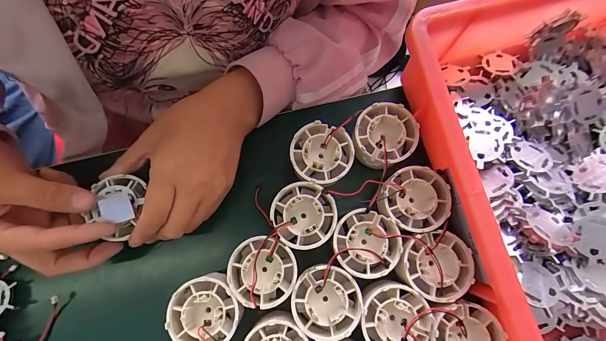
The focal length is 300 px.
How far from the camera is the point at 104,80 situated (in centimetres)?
24.4

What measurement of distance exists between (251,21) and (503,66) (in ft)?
0.788

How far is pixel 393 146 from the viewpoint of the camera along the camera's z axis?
0.248 metres

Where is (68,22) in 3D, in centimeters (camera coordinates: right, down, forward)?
(-15.4, -9.7, 19.4)

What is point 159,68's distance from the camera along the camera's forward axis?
0.803 ft

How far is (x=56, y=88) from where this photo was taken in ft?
0.740

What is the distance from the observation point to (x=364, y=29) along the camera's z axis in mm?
312

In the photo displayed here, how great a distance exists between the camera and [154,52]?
9.12 inches

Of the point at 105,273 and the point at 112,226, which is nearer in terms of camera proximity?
the point at 112,226

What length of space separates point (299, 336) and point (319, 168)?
0.415 ft

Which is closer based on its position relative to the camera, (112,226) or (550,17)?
(112,226)

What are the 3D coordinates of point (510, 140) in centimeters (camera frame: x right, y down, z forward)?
(17.9, -2.6, 25.6)

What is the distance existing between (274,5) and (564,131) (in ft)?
0.904

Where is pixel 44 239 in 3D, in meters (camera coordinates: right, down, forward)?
(-0.171, 0.045, 0.196)

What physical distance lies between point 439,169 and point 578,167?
0.131 m

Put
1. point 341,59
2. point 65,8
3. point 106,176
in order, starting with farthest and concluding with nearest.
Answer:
1. point 341,59
2. point 106,176
3. point 65,8

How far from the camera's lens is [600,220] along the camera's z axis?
8.95 inches

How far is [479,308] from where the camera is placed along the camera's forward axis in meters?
0.219

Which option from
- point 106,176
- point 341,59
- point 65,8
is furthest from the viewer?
point 341,59

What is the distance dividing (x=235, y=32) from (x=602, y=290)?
342 mm

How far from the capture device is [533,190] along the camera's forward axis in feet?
0.790

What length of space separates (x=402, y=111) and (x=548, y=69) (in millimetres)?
153
